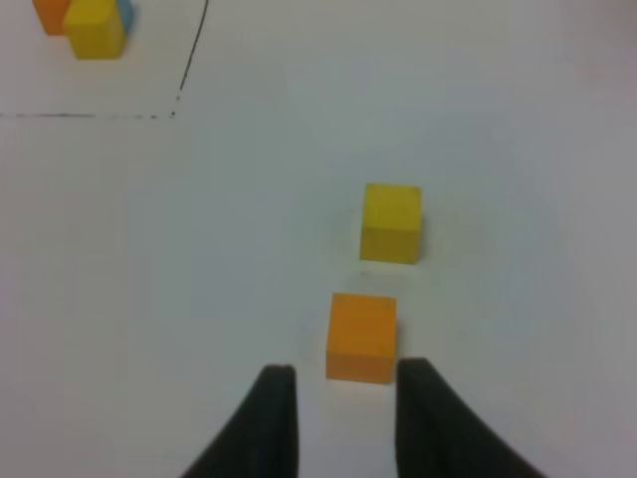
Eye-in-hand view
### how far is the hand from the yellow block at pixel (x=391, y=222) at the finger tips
~30.0 centimetres

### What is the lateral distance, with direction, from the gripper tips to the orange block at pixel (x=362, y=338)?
2.9 centimetres right

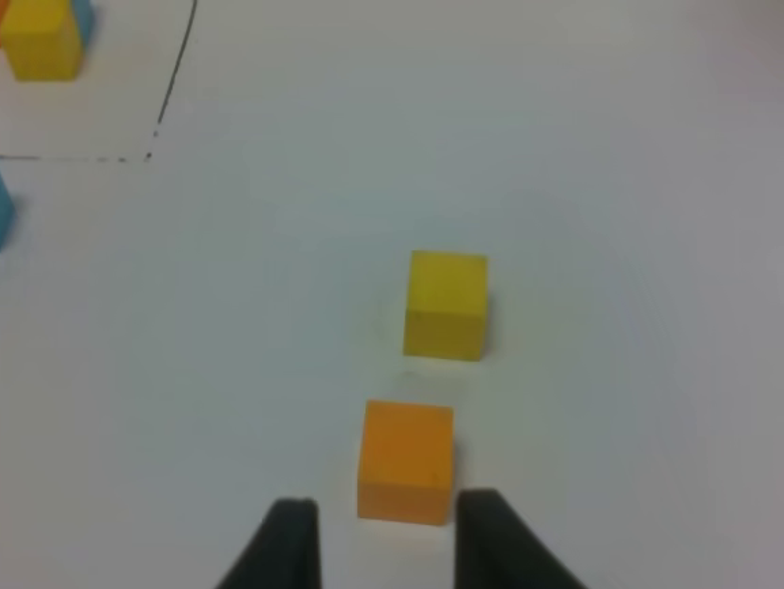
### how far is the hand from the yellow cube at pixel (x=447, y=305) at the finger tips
~30.0 centimetres

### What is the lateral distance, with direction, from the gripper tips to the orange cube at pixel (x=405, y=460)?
2.8 centimetres right

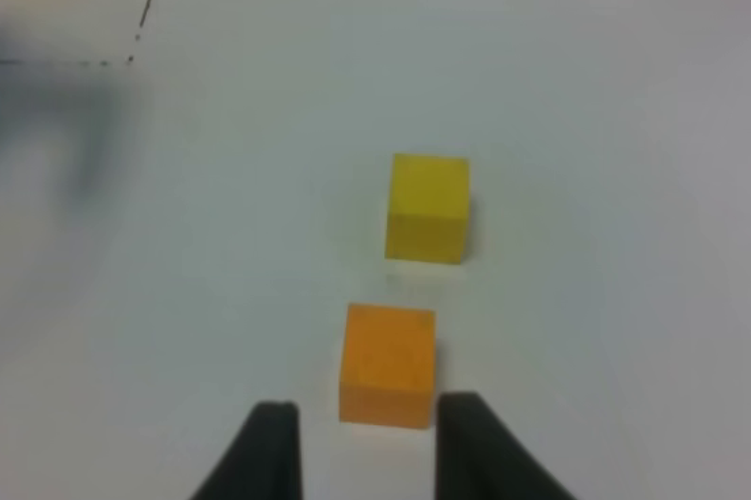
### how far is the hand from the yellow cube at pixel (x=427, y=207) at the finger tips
~29.9 centimetres

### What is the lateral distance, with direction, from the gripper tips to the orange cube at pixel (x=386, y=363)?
2.7 centimetres right

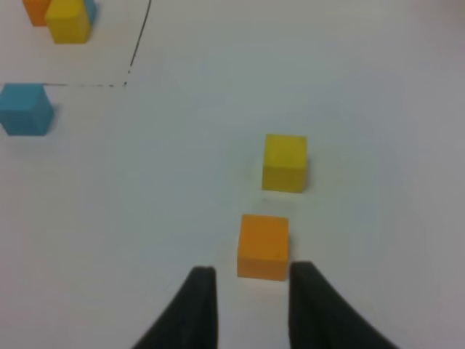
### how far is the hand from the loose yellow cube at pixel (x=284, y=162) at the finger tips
~30.0 centimetres

